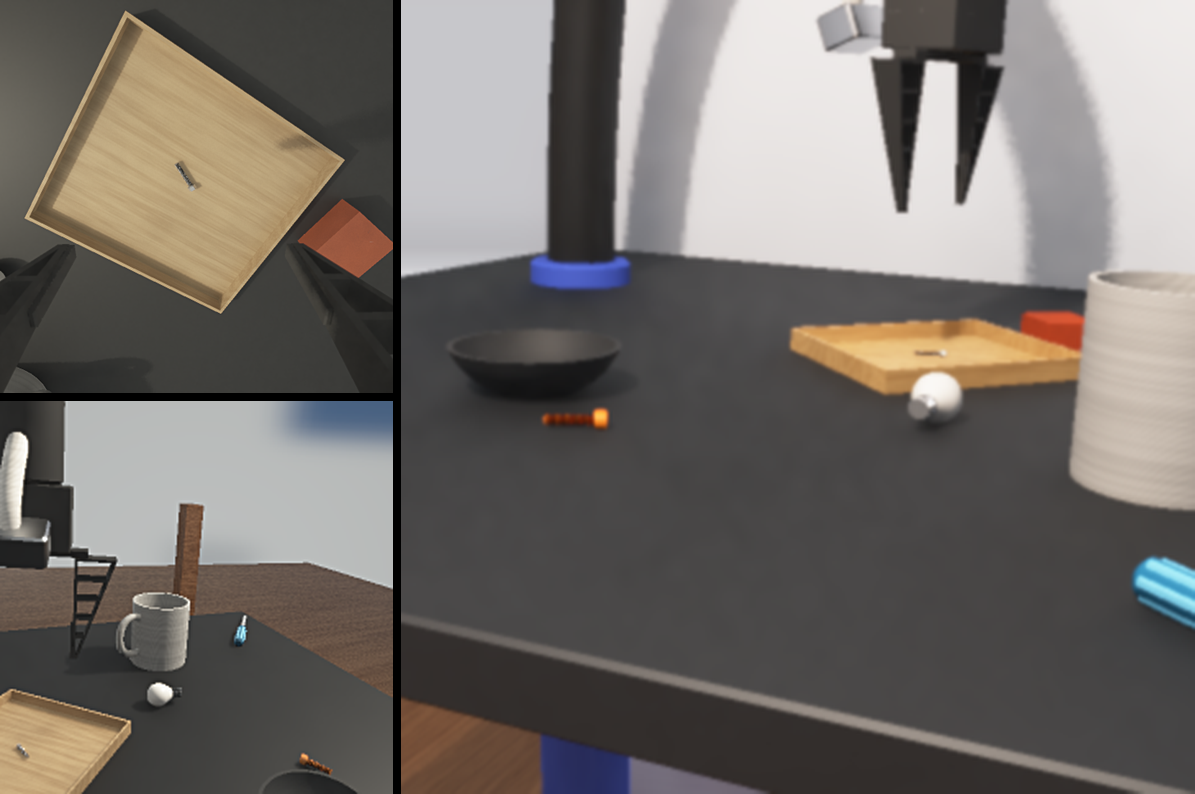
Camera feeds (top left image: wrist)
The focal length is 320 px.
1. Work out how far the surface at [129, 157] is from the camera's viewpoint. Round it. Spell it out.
twenty centimetres
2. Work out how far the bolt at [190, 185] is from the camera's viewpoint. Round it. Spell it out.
twenty centimetres
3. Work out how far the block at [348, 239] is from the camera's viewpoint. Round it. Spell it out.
twenty-one centimetres
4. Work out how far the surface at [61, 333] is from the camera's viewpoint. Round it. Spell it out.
twenty-five centimetres
